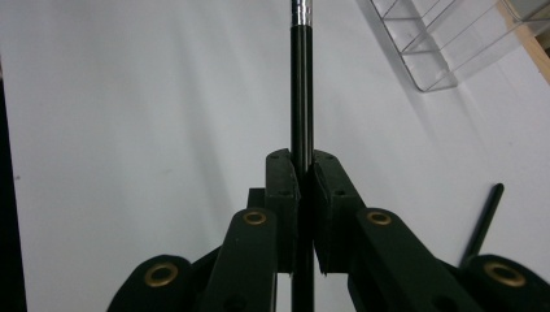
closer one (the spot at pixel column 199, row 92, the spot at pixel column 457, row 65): the spot at pixel column 199, row 92
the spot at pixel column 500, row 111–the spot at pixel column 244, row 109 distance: 266mm
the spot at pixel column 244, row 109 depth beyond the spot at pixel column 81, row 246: 57mm
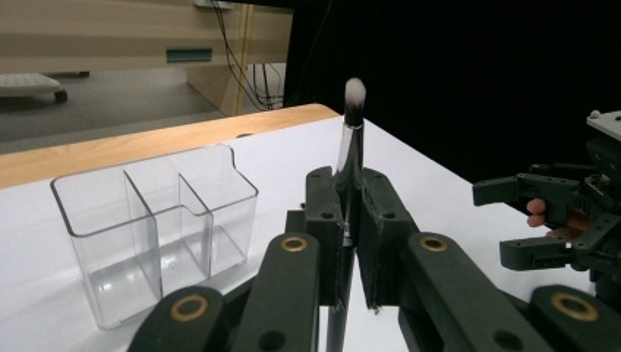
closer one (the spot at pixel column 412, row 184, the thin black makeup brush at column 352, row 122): the thin black makeup brush at column 352, row 122
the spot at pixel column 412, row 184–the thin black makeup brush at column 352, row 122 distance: 436mm
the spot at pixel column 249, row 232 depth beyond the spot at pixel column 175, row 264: 46mm
